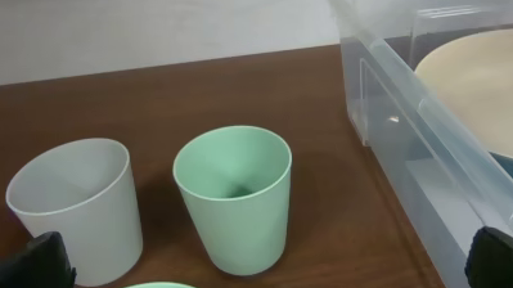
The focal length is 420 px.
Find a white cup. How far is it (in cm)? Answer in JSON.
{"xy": [71, 192], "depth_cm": 31.1}
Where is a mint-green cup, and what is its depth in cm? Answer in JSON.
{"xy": [234, 162], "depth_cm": 31.5}
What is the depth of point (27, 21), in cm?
58.0
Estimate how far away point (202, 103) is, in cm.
51.4
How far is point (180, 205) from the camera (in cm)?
36.1
